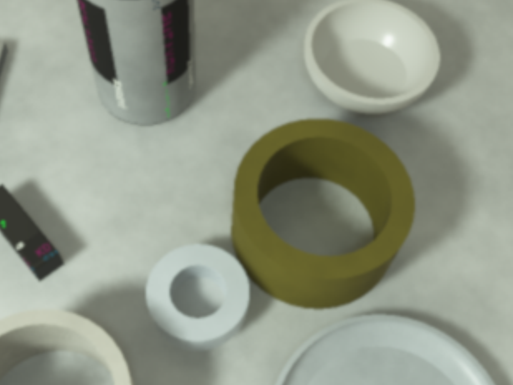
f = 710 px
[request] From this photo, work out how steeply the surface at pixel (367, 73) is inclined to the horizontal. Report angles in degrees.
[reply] 0°
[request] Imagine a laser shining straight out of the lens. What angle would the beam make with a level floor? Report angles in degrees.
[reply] 61°
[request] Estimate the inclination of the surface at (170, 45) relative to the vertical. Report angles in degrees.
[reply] 0°
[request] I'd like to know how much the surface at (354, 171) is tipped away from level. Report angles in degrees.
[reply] 90°
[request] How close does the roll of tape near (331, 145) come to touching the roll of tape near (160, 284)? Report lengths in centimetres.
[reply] 0.5 cm
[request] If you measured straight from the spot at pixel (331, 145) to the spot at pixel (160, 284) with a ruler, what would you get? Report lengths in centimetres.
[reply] 12.9 cm
